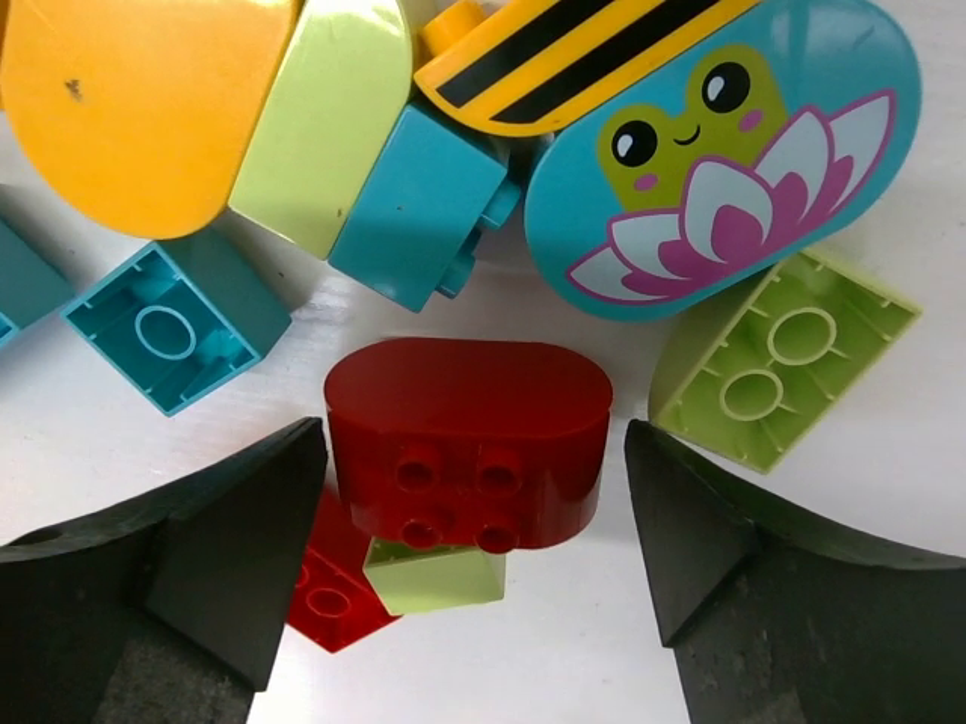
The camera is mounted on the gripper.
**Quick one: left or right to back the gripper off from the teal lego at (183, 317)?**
right

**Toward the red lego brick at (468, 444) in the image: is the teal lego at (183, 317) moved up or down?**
down

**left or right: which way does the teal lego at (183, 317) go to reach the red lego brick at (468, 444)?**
right

